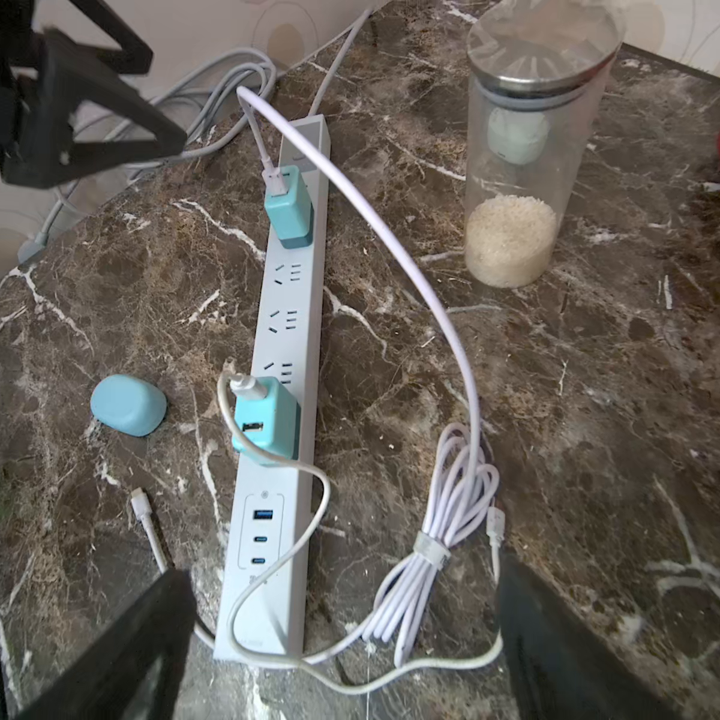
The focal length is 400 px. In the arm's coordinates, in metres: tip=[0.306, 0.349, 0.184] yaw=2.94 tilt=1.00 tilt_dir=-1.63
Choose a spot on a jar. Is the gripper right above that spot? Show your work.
Jar: at (539, 46)
Going straight down, the gripper lands at: (403, 596)
Error right in the image ≈ 0.089 m
Error up in the image ≈ 0.206 m
Image right, in the arm's axes = (cos(yaw), sin(yaw)) = (cos(2.94), sin(2.94)) = (-0.980, 0.200)
Image up, in the arm's axes = (-sin(yaw), cos(yaw)) = (-0.200, -0.980)
Move = error right × image right + error up × image up = 0.089 × (-0.980, 0.200) + 0.206 × (-0.200, -0.980) = (-0.128, -0.184) m
Goal = tip + move = (0.306, 0.349) + (-0.128, -0.184) = (0.178, 0.165) m
Distance to move = √((-0.128)² + (-0.184)²) = 0.224 m
Lined up (within 0.02 m)? 0.224 ≥ 0.02, so no
